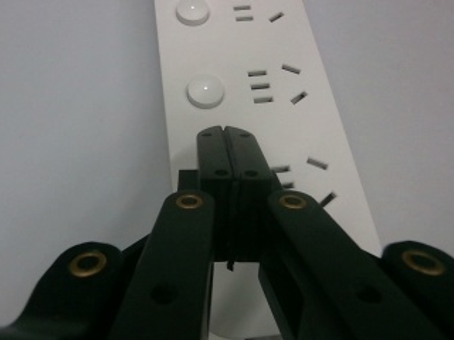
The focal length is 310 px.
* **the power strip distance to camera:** 5 inches
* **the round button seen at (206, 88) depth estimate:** 5 inches
